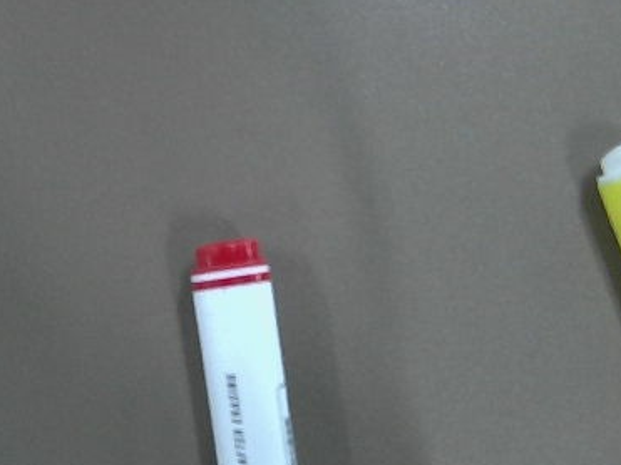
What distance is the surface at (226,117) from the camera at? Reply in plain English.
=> The surface at (226,117) has a depth from the camera of 16.2 cm.
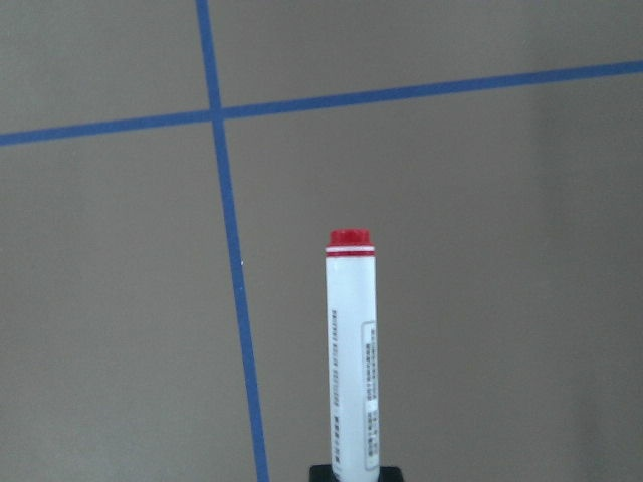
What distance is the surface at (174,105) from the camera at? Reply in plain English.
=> The surface at (174,105) has a depth from the camera of 39.3 cm.
